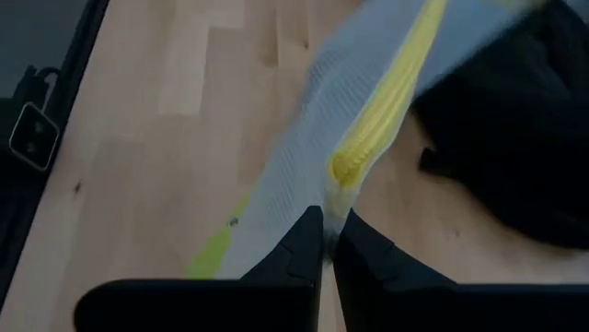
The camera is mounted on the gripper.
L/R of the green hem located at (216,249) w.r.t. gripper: left
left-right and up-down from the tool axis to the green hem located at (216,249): left: 7.7 cm and down: 9.7 cm
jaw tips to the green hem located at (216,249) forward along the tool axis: 11.5 cm
